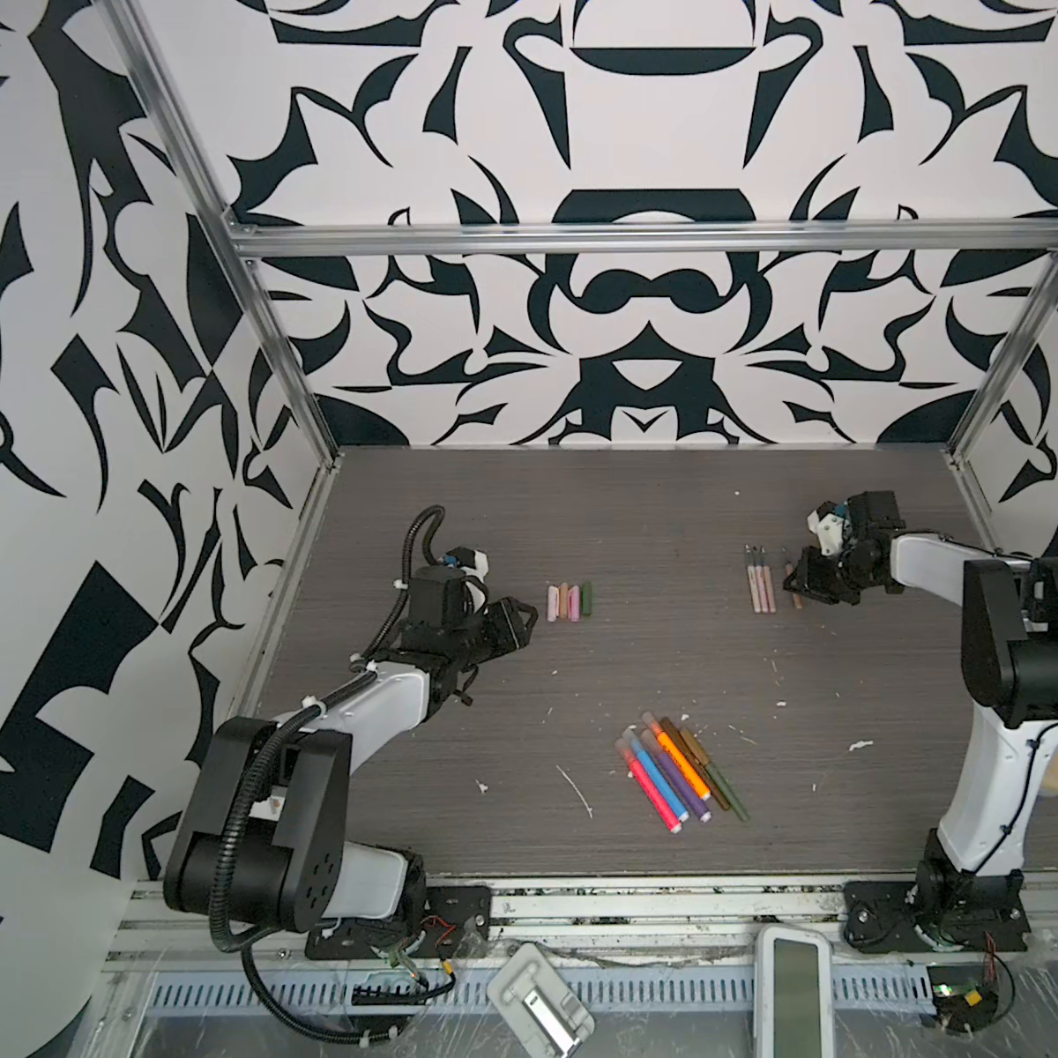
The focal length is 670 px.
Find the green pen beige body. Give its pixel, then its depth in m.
(752, 573), 1.046 m
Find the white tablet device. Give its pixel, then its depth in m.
(794, 964), 0.688 m
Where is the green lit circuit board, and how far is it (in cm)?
(964, 1001), 71.1 cm
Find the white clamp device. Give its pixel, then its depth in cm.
(528, 979), 70.0 cm
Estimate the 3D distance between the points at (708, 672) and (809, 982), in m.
0.38
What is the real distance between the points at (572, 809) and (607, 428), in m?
0.67
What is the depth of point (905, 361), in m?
1.14
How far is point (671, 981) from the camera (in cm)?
71.7
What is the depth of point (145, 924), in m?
0.77
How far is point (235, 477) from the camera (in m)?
0.99
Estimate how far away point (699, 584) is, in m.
1.04
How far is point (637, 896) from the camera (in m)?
0.78
